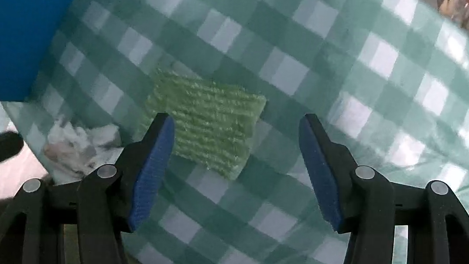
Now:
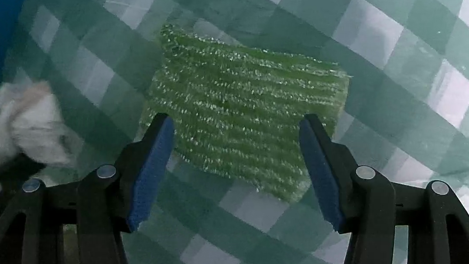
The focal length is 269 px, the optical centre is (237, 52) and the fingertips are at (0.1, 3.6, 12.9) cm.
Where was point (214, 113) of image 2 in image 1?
[182, 118]
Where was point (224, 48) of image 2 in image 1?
[189, 80]
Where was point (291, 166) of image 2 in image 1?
[229, 154]
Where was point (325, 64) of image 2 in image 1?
[250, 91]
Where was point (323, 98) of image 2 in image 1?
[246, 111]
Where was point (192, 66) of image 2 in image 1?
[171, 90]
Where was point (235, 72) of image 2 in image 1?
[195, 94]
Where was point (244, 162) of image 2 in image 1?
[200, 149]
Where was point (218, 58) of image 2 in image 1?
[185, 86]
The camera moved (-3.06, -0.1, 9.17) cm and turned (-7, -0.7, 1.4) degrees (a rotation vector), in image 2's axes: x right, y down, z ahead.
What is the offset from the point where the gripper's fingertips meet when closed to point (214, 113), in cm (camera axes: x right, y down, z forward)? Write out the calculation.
In image 1: (182, 118)
Lens distortion: too large to triangulate
Depth by eye ≈ 13.5 cm
Right of the camera = (x - centre x) · depth / focal length = (214 - 237) · 13.5 / 269 = -1.2 cm
Down from the camera = (y - centre y) · depth / focal length = (113 - 52) · 13.5 / 269 = 3.1 cm
Offset = (right, down, depth) - fingertips = (-1.2, 3.1, 13.5) - (0.1, 3.6, 12.9) = (-1.3, -0.5, 0.6) cm
Would the fingertips close on that exact spot? maybe
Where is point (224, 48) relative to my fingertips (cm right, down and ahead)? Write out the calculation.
In image 1: (189, 80)
Lens distortion: small
With the camera's turn undone = (189, 80) rotated by (7, 0.7, -1.4) degrees = (193, 48)
Disparity in x = 193 - 224 = -31 px
Pixels from centre = 193 - 237 = -44 px
Depth = (focal length · move right - pixels from centre · move ahead) / disparity = (269 · (-3.06) - (-44) · 9.17) / (-31) = (-823.14 - (-403.48)) / (-31) = -419.66 / (-31) = 13.5 cm
Right of the camera = (x - centre x) · depth / focal length = (224 - 237) · 13.5 / 269 = -0.7 cm
Down from the camera = (y - centre y) · depth / focal length = (48 - 52) · 13.5 / 269 = -0.2 cm
Offset = (right, down, depth) - fingertips = (-0.7, -0.2, 13.5) - (0.1, 3.6, 12.9) = (-0.8, -3.8, 0.6) cm
Would the fingertips close on that exact spot? no
